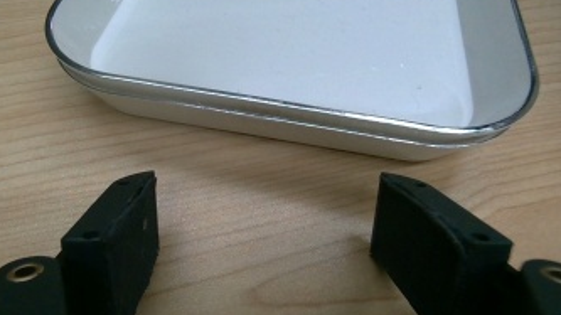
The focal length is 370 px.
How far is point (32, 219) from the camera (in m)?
0.117
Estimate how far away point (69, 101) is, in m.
0.141
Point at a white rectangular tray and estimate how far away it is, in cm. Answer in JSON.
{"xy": [295, 51], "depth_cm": 14.8}
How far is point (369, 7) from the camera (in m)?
0.161
